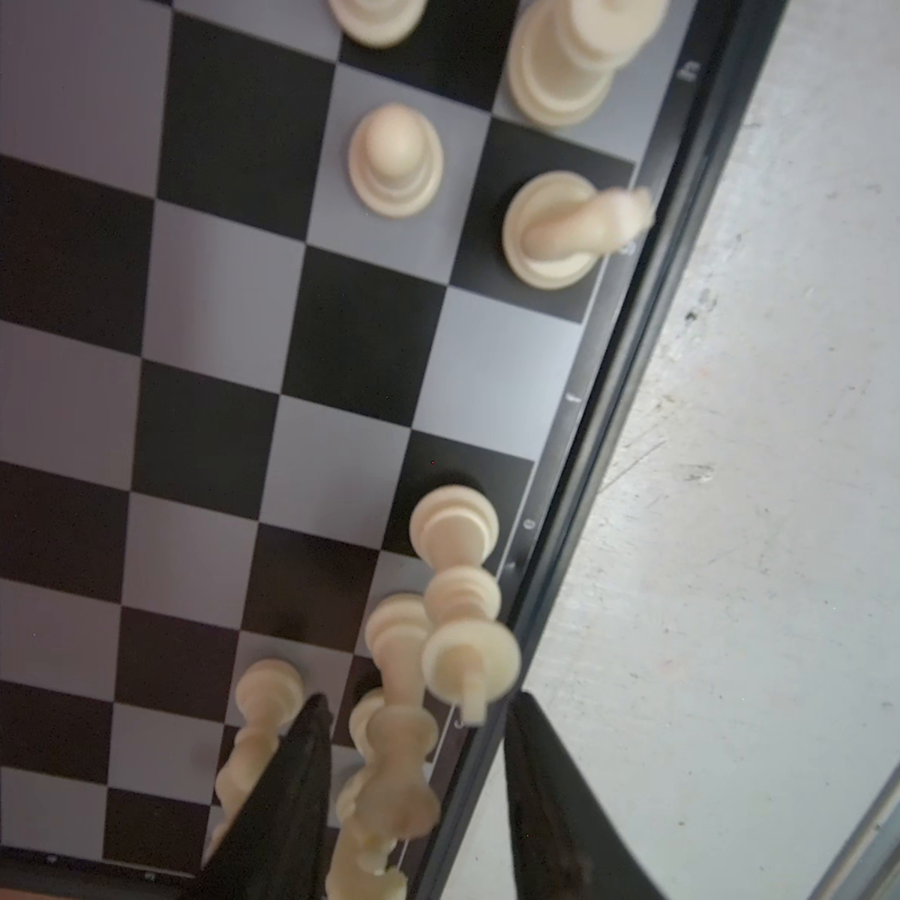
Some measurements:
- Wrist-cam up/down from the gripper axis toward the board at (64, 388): Up.
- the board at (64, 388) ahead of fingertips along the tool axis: 1.3 in.
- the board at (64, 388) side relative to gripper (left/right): Left.
